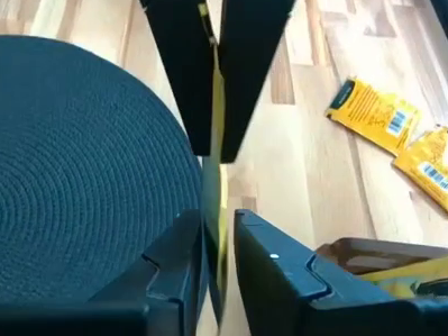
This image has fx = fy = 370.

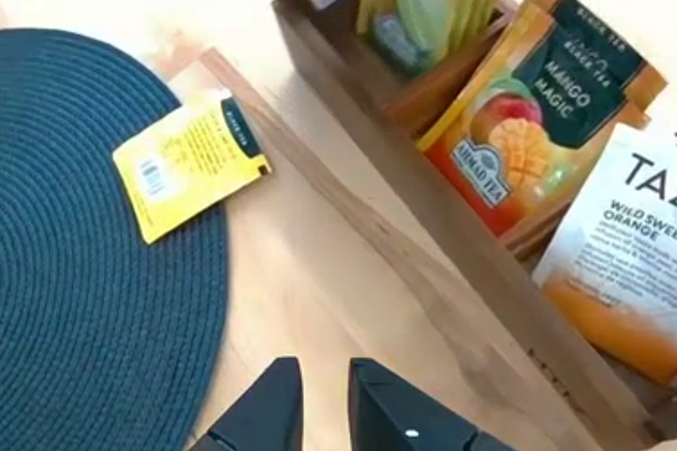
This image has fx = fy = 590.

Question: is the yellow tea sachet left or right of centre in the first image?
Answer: right

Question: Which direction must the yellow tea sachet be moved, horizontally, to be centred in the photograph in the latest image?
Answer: right

